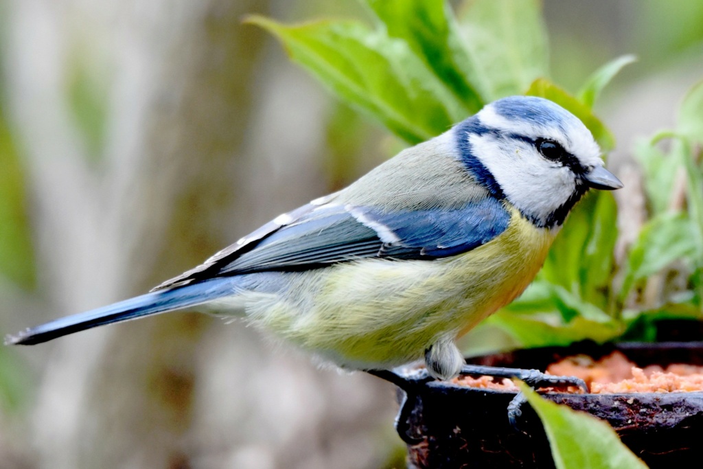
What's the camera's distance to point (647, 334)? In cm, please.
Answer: 23.0 centimeters
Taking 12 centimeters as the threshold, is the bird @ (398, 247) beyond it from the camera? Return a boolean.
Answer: True
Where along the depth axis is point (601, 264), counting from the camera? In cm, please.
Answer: 22.4 centimeters
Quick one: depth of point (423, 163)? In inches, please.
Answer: 8.2 inches
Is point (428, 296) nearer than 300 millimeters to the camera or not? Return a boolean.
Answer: True
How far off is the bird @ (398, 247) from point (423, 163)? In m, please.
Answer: 0.019 meters
